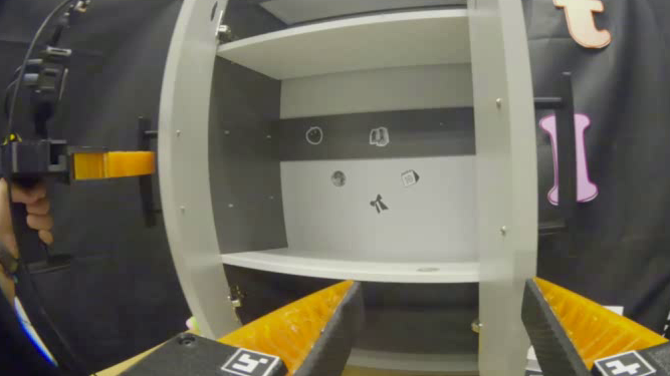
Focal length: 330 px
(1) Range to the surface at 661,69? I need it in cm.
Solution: Around 55.8 cm.
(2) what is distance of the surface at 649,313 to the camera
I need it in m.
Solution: Around 0.640 m.
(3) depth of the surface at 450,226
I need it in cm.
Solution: Around 68.0 cm.
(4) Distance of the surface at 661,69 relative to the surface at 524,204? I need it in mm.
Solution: Around 1083 mm.
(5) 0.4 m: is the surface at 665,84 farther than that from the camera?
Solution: Yes.
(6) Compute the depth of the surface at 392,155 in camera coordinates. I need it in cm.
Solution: Around 71.4 cm.
